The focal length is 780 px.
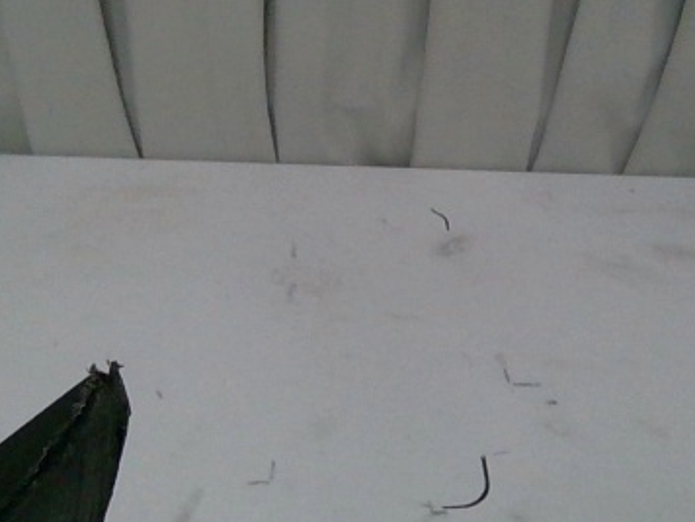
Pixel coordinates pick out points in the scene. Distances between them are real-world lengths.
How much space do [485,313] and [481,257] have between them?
0.230ft

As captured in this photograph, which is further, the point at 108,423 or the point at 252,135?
the point at 252,135

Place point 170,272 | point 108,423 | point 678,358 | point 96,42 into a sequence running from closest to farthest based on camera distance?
1. point 108,423
2. point 678,358
3. point 170,272
4. point 96,42

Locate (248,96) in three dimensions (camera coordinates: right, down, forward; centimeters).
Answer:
(-8.3, -13.8, 64.9)

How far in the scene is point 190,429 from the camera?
444 millimetres

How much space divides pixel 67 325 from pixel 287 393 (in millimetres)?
160

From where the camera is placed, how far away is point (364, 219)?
631 mm

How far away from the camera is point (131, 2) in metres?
0.59

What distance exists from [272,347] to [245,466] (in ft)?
0.32

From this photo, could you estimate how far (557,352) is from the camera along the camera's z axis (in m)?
0.51

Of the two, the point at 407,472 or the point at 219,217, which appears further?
the point at 219,217

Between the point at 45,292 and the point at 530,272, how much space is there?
0.35 meters

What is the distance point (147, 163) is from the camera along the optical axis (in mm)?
699

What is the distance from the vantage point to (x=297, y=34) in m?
0.61

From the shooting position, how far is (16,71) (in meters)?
0.63

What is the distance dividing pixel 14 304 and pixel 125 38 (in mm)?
231

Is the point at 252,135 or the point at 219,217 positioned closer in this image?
the point at 219,217

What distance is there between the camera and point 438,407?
1.522 feet

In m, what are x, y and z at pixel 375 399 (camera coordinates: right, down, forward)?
(0.017, 0.082, 0.467)

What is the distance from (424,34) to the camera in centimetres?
61.5

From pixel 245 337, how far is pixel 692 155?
0.44m

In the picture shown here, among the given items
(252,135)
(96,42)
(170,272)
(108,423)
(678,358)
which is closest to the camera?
(108,423)

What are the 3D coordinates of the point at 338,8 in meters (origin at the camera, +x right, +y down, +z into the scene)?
(-0.007, -0.196, 0.596)
